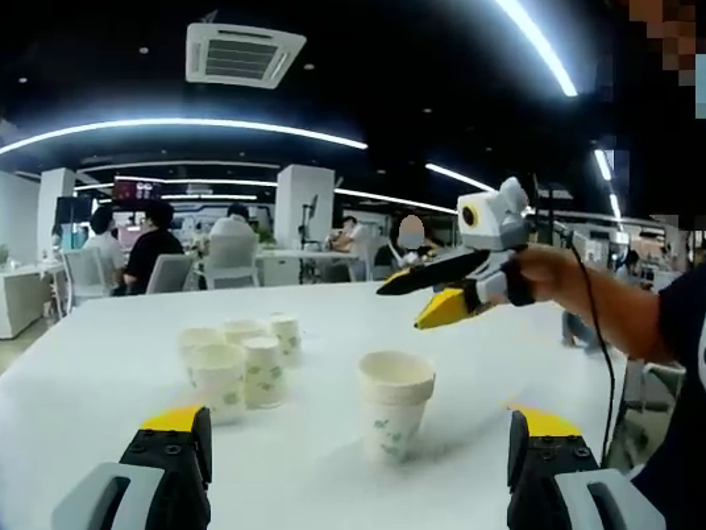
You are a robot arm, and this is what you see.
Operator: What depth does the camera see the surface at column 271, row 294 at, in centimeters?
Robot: Roughly 101.5 cm.
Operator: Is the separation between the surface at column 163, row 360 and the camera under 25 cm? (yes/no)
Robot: No.
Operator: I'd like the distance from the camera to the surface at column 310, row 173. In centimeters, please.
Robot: Roughly 488.1 cm.
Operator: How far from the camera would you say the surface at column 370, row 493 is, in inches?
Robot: Roughly 7.3 in.
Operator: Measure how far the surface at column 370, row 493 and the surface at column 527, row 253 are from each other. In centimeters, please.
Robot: Roughly 29.3 cm.
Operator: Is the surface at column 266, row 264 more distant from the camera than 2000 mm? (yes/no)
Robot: Yes.
